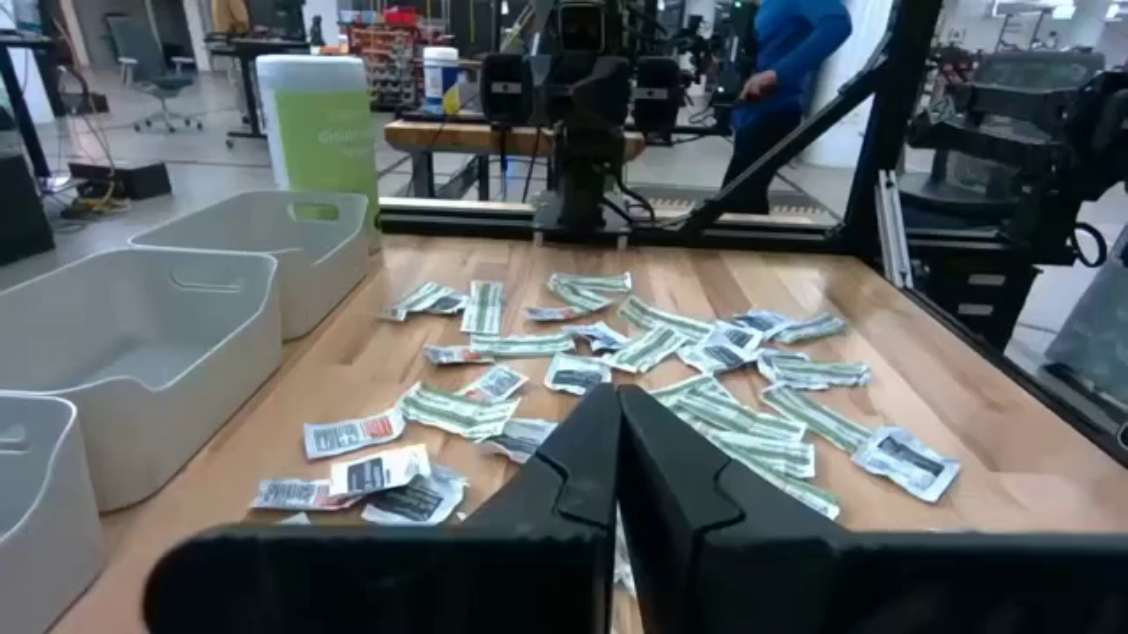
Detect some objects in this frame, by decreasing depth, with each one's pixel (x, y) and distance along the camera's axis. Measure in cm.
gray office chair: [141, 57], 456.7 cm
green striped packet: [598, 282], 62.4 cm
green white canister: [316, 110], 59.1 cm
green striped packet: [633, 309], 56.5 cm
green striped packet: [533, 346], 48.8 cm
white plastic bin: [319, 263], 48.7 cm
green striped packet: [642, 354], 48.2 cm
white plastic bin: [154, 351], 44.5 cm
green striped packet: [730, 416], 40.3 cm
green striped packet: [450, 412], 39.3 cm
green striped packet: [841, 432], 39.1 cm
green striped packet: [795, 460], 36.2 cm
white plastic bin: [51, 548], 23.8 cm

